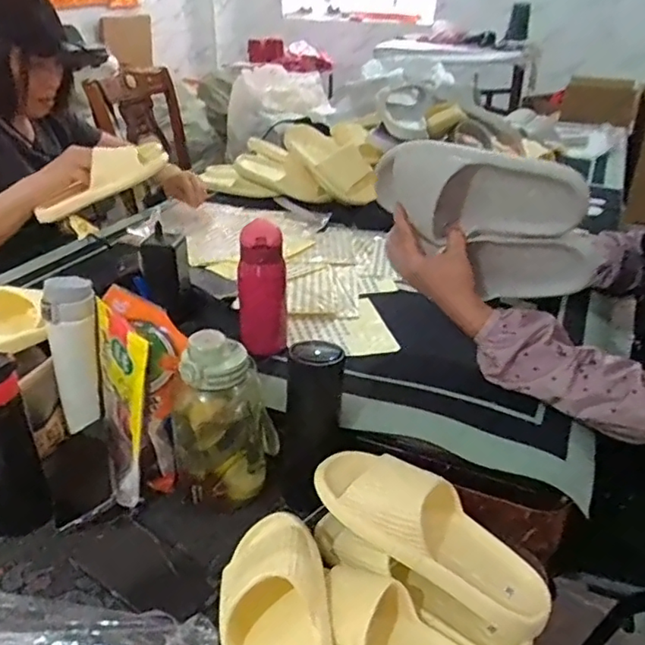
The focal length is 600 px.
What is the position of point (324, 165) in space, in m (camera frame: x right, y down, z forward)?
(0.004, -0.367, 1.403)

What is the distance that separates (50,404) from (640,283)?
3.022ft

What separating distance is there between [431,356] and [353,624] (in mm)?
367

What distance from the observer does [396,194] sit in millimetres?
802

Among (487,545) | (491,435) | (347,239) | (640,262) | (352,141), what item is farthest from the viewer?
(352,141)

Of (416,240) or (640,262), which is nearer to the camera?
(416,240)

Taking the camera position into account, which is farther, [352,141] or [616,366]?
[352,141]

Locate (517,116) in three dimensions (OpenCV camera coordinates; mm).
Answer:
(673, -713, 2072)

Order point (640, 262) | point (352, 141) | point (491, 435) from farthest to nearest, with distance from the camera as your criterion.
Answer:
point (352, 141) > point (640, 262) > point (491, 435)

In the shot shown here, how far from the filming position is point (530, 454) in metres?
0.656

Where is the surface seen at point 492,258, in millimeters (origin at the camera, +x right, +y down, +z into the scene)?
(223, -84, 785)

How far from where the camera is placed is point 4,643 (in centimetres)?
56.2

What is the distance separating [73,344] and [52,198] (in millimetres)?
463

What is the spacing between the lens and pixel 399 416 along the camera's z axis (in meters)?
0.703

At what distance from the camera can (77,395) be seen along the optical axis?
805 mm

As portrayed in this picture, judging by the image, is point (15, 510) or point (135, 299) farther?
point (135, 299)

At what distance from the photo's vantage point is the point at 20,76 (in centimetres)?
113.9

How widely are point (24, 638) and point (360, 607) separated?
317mm

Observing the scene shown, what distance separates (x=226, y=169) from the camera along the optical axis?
1460 millimetres

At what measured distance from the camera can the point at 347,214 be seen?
4.381 ft

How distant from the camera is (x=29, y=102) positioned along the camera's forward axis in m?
1.162

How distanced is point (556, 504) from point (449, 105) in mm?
1122

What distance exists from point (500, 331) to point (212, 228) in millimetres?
742
